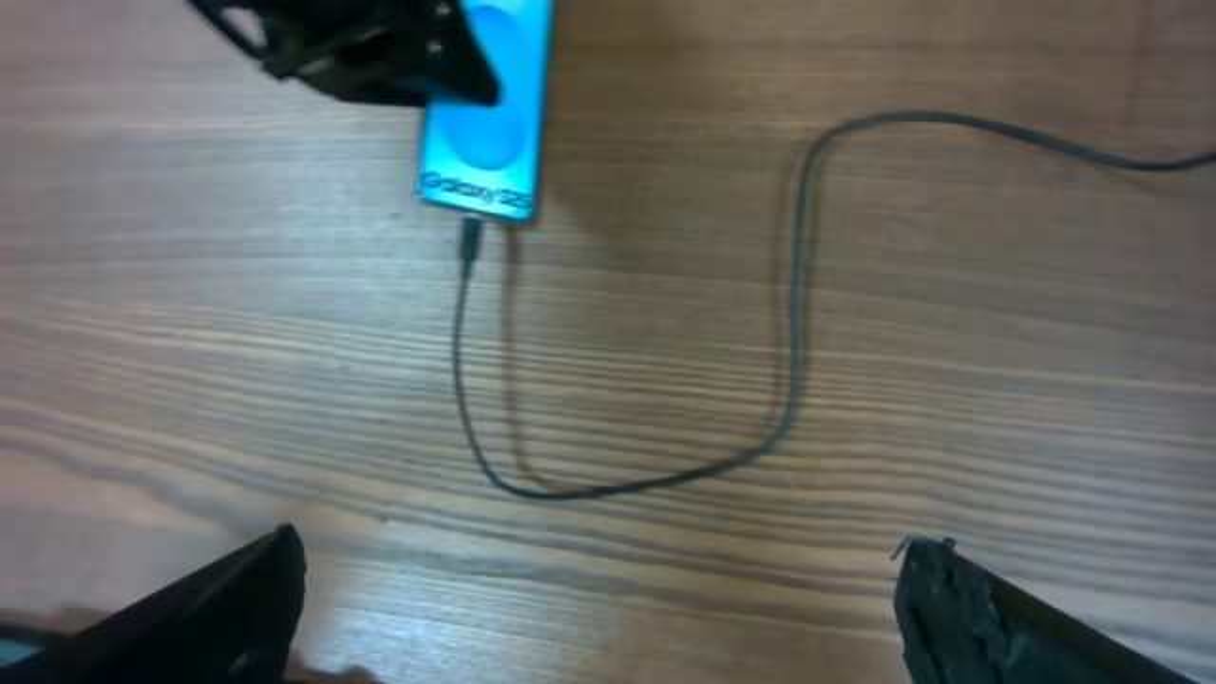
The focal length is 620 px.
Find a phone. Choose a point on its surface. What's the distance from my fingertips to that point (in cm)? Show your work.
Where the fingertips would meet: pixel (600, 566), depth ≈ 9.5 cm
Phone: pixel (479, 160), depth ≈ 35.1 cm
Forward = object depth − fingertip depth = 35.1 − 9.5 = 25.6 cm
Right of the fingertips ≈ -6.9 cm
Down from the fingertips ≈ -13.7 cm
Straight-line distance = √(forward² + right² + down²) = √(25.6² + (-6.9)² + (-13.7)²) = 29.8 cm
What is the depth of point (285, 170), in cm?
41.1
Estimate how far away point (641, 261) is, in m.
0.358
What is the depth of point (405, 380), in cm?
38.4
